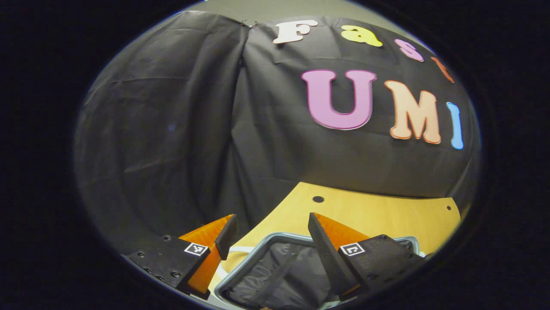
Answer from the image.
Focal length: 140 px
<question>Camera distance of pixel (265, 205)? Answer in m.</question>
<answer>0.832 m.</answer>
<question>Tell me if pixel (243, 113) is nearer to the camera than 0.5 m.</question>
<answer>Nope.</answer>
